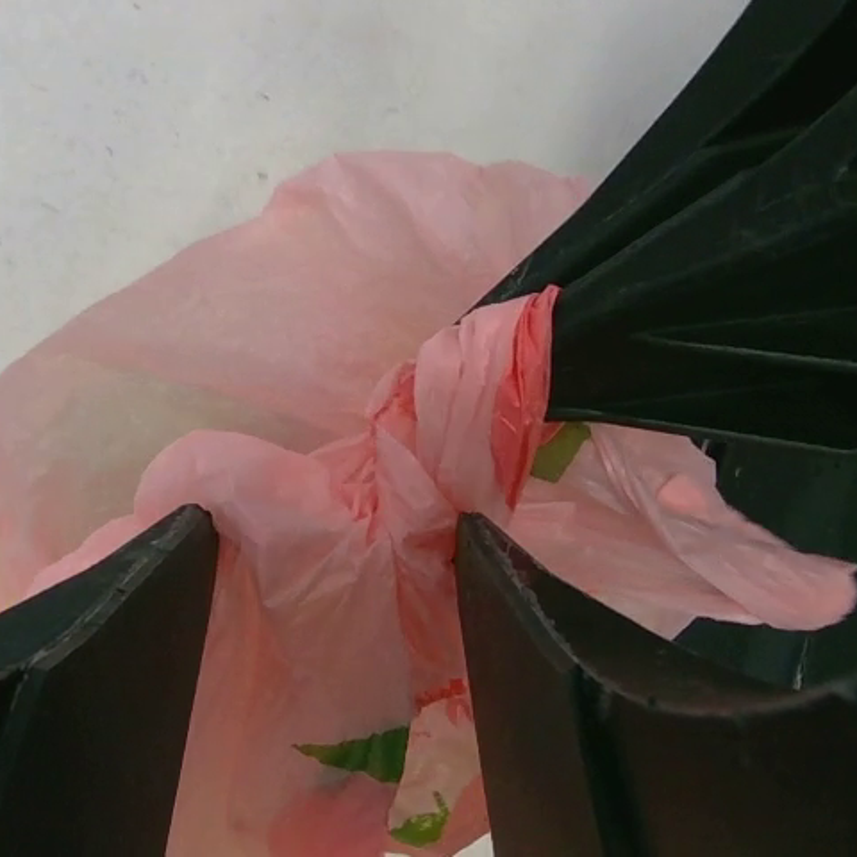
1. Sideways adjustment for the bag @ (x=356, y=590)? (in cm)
0.5 to the right
